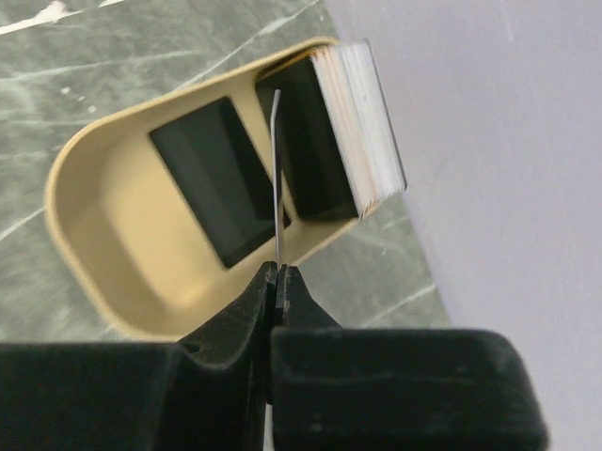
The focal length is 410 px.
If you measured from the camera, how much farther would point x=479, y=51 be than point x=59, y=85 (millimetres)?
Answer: 42mm
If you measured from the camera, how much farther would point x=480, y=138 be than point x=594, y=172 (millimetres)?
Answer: 38mm
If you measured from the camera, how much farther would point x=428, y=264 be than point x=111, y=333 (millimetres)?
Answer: 145mm
